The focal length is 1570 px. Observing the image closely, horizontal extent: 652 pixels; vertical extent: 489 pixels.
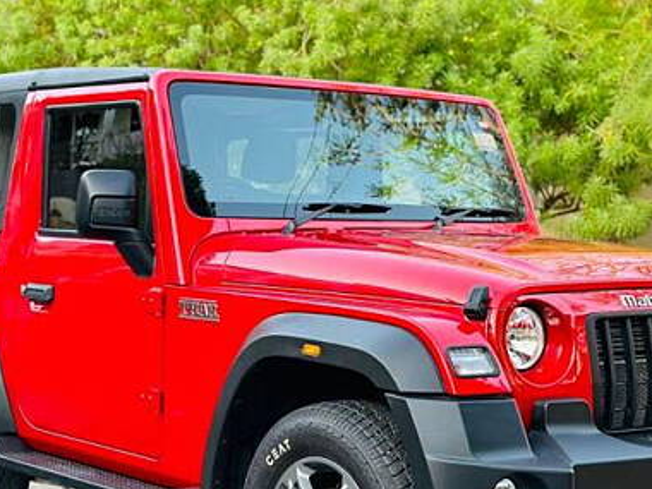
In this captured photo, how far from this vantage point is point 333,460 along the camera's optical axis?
15.5 feet

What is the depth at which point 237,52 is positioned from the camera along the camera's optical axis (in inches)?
646

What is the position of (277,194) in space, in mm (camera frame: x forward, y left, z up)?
(5711, 177, 180)

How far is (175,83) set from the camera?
5.75m

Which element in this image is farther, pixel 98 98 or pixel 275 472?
pixel 98 98

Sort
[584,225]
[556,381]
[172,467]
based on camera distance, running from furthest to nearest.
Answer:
[584,225] → [172,467] → [556,381]

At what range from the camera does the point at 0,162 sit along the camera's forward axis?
257 inches

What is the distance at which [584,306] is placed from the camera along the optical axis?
464 centimetres

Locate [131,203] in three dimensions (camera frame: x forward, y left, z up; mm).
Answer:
(5507, 680, 143)

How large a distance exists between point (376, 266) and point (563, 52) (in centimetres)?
1106

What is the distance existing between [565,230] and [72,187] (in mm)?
9882

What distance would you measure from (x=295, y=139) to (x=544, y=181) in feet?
31.7

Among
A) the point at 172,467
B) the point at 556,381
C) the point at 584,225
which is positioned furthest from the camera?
the point at 584,225

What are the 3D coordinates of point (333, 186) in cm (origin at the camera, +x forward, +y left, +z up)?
(582, -3, 22)

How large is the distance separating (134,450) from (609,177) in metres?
10.4

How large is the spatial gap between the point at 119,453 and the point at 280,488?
3.22 ft

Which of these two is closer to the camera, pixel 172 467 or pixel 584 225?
pixel 172 467

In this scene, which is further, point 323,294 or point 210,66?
point 210,66

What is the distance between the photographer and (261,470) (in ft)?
16.3

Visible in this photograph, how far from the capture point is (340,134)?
236 inches

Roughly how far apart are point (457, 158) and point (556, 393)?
1873 millimetres

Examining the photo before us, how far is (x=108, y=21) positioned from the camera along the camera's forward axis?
17.0 metres

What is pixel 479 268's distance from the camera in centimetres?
473
